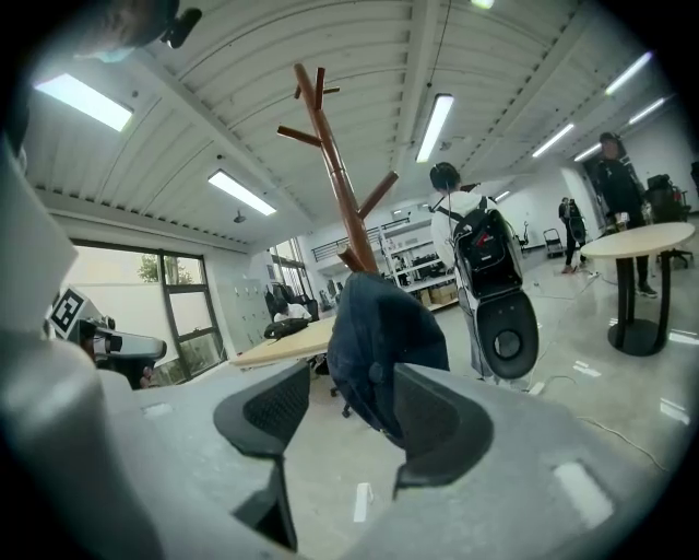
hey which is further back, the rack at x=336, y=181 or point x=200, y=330 point x=200, y=330
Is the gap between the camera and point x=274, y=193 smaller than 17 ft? yep
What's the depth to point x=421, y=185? about 11.6 ft
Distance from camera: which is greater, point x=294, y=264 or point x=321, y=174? point x=294, y=264
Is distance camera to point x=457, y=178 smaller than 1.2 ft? nope
